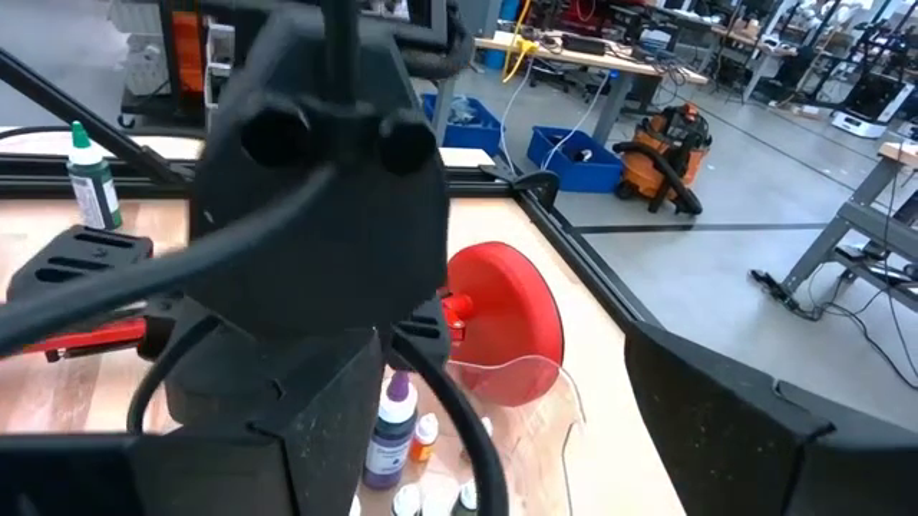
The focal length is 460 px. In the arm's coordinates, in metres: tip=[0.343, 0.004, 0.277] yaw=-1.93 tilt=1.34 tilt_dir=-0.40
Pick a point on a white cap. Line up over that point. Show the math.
White cap: pixel (428, 424)
Spot straight below the gripper: below the picture
Gap right in the picture ≈ 0.005 m
Gap up in the picture ≈ 0.147 m
Picture right, in the arm's axes = (cos(yaw), sin(yaw)) = (cos(-1.93), sin(-1.93)) = (-0.352, -0.936)
Picture up, in the arm's axes = (-sin(yaw), cos(yaw)) = (0.936, -0.352)
Move = gap right × picture right + gap up × picture up = 0.005 × (-0.352, -0.936) + 0.147 × (0.936, -0.352) = (0.136, -0.056) m
Goal = tip + move = (0.343, 0.004) + (0.136, -0.056) = (0.479, -0.052) m
Distance to move = √(0.136² + (-0.056)²) = 0.147 m
Already lined up (within 0.02 m)? 0.147 ≥ 0.02, so no
